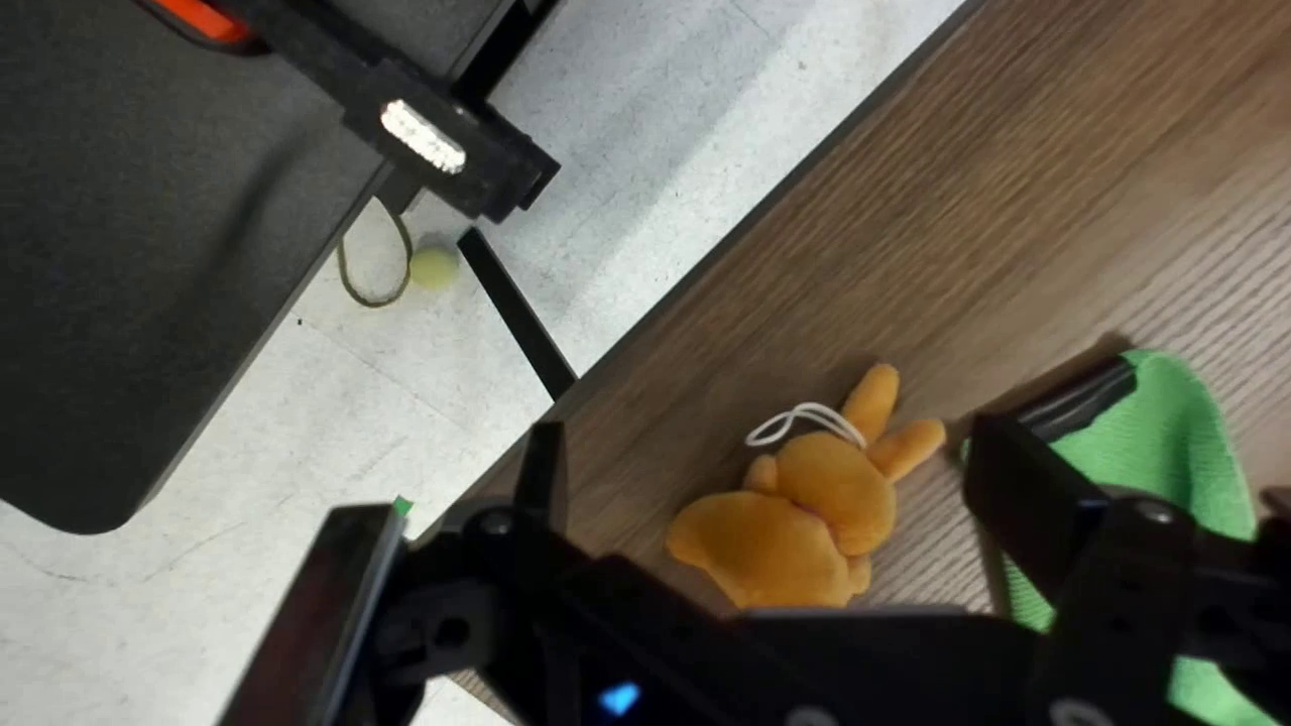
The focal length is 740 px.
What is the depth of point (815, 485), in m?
0.21
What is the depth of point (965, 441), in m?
0.24
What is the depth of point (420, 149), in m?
0.17
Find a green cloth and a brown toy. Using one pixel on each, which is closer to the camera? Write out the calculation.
Green cloth: pixel (1154, 450), depth ≈ 23.5 cm
Brown toy: pixel (782, 537), depth ≈ 19.9 cm
Compare the depths: 19.9 < 23.5
Closer: brown toy
